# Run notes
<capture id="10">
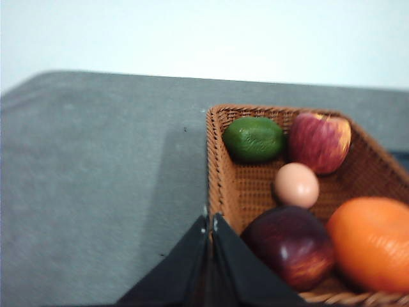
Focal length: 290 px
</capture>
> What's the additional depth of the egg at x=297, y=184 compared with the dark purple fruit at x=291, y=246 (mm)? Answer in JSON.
{"value_mm": 94}
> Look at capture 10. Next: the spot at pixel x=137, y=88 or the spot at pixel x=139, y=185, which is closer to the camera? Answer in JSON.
{"value": "spot at pixel x=139, y=185"}
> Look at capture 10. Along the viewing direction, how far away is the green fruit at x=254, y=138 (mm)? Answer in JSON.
{"value_mm": 347}
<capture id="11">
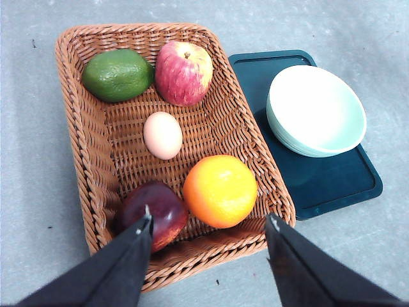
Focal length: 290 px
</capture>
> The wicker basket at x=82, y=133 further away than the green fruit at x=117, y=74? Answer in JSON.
{"value": false}
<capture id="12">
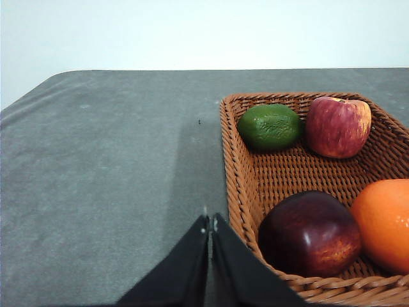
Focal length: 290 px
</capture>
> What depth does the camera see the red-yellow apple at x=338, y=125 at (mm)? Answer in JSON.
{"value_mm": 319}
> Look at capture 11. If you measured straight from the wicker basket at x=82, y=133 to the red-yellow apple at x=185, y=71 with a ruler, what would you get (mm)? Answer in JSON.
{"value_mm": 129}
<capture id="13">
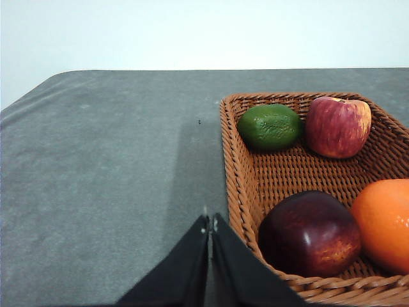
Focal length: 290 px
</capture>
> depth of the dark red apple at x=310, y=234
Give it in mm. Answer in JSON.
{"value_mm": 188}
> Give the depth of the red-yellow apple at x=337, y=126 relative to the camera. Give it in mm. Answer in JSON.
{"value_mm": 320}
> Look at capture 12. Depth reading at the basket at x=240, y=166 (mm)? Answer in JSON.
{"value_mm": 257}
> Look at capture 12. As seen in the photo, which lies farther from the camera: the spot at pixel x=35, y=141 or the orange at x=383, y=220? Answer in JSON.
{"value": "spot at pixel x=35, y=141"}
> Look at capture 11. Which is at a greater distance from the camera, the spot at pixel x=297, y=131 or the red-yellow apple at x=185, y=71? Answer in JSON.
{"value": "spot at pixel x=297, y=131"}
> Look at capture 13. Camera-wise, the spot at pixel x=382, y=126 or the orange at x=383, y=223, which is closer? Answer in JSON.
{"value": "orange at x=383, y=223"}
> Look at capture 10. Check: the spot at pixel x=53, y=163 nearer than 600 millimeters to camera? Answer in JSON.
{"value": true}
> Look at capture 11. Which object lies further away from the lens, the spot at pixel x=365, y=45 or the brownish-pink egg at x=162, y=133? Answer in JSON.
{"value": "spot at pixel x=365, y=45"}
